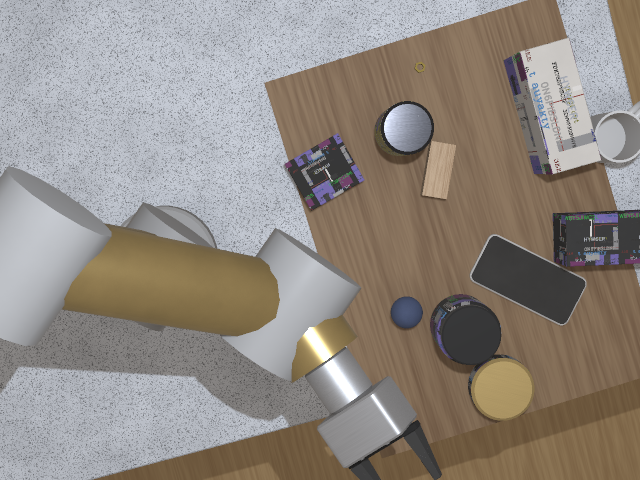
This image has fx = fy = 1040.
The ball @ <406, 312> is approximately 0.04 m in width.
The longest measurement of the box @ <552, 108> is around 0.16 m.
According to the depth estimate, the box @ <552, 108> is 1.29 m from the camera.
